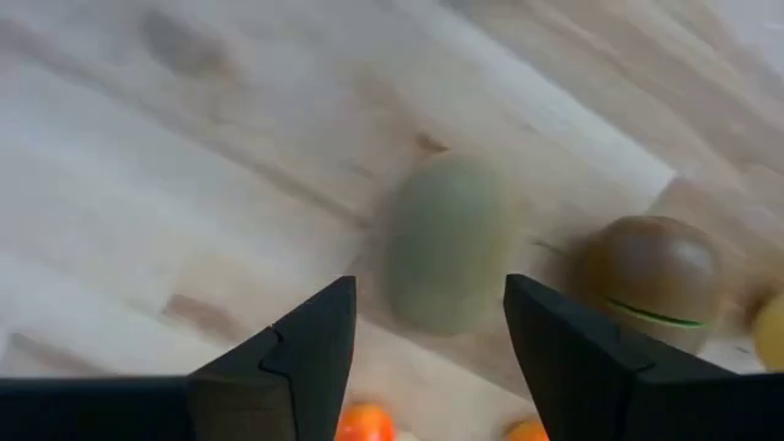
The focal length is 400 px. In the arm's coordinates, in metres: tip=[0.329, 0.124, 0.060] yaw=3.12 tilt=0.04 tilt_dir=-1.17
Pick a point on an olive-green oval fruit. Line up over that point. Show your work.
Olive-green oval fruit: pixel (446, 241)
Going straight down, the gripper lands at: (426, 213)
Offset right in the image ≈ 0.009 m
Offset up in the image ≈ -0.014 m
Image right, in the arm's axes = (cos(yaw), sin(yaw)) = (cos(3.12), sin(3.12)) = (-1.000, 0.022)
Image up, in the arm's axes = (-sin(yaw), cos(yaw)) = (-0.022, -1.000)
Move = offset right × image right + offset up × image up = 0.009 × (-1.000, 0.022) + (-0.014) × (-0.022, -1.000) = (-0.009, 0.014) m
Goal = tip + move = (0.329, 0.124) + (-0.009, 0.014) = (0.320, 0.138) m
Length of the move = √((-0.009)² + 0.014²) = 0.017 m
Already lined up (within 0.02 m)? 0.017 < 0.02, so yes
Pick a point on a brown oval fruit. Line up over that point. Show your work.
Brown oval fruit: pixel (651, 272)
Going straight down, the gripper lands at: (426, 213)
Offset right in the image ≈ 0.083 m
Offset up in the image ≈ -0.014 m
Image right, in the arm's axes = (cos(yaw), sin(yaw)) = (cos(3.12), sin(3.12)) = (-1.000, 0.022)
Image up, in the arm's axes = (-sin(yaw), cos(yaw)) = (-0.022, -1.000)
Move = offset right × image right + offset up × image up = 0.083 × (-1.000, 0.022) + (-0.014) × (-0.022, -1.000) = (-0.083, 0.016) m
Goal = tip + move = (0.329, 0.124) + (-0.083, 0.016) = (0.246, 0.140) m
Length of the move = √((-0.083)² + 0.016²) = 0.085 m
Already lined up (within 0.02 m)? 0.085 ≥ 0.02, so no
